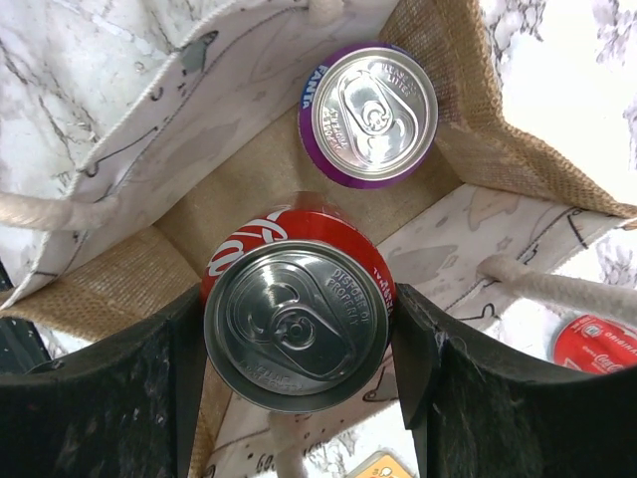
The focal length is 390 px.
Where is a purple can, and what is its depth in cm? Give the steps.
Pixel: (368, 107)
Edges: (318, 166), (418, 66)
Apparent size = sqrt((418 - 318)^2 + (166 - 66)^2) = 141 px
Physical size: about 5.9 cm
Distance = focal length * physical size / apparent size = 390 * 5.9 / 141 = 16.3 cm
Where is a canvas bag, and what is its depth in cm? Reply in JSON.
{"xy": [106, 294], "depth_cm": 17.4}
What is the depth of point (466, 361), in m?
0.075
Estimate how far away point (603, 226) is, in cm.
14.2
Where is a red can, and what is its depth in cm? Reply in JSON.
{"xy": [593, 344], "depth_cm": 29.1}
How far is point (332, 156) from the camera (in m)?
0.168
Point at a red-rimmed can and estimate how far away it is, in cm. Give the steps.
Pixel: (300, 289)
Edges: (234, 232), (360, 389)
Apparent size = sqrt((360 - 234)^2 + (389 - 232)^2) = 201 px
Physical size: about 6.1 cm
Distance = focal length * physical size / apparent size = 390 * 6.1 / 201 = 11.8 cm
